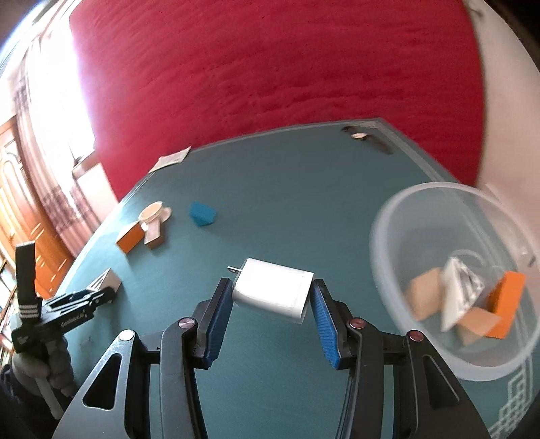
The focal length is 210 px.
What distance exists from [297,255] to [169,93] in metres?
0.71

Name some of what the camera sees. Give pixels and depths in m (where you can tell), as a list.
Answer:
- striped wedge (110, 278): 0.224 m
- clear plastic bowl (405, 216)
- white plug adapter (273, 288): 0.114 m

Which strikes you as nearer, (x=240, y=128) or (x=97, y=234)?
(x=97, y=234)

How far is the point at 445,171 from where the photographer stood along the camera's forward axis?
0.842 feet

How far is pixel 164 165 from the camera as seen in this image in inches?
23.53

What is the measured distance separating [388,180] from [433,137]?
49.7 cm

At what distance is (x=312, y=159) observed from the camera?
14.73 inches

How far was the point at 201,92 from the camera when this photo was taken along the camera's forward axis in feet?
1.78

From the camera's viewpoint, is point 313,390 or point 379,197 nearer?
point 313,390

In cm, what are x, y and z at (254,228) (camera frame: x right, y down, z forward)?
(-2.0, -0.2, 26.5)

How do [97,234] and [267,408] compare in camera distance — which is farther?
[97,234]

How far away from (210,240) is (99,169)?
68.02 inches

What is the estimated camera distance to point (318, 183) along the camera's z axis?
309mm

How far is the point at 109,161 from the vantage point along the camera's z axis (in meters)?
0.75

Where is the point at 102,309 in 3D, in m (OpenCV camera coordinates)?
(-0.241, 0.114, 0.209)

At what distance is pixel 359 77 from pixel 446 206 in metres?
0.49

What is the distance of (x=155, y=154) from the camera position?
69.7 cm

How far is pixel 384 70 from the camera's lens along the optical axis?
41.0cm
